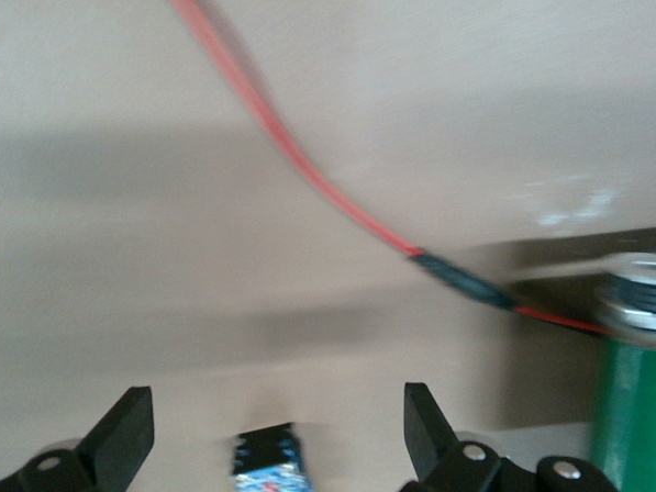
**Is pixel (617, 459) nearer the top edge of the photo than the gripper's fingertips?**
no

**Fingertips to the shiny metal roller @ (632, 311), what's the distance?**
132 millimeters

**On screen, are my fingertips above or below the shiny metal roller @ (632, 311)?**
below

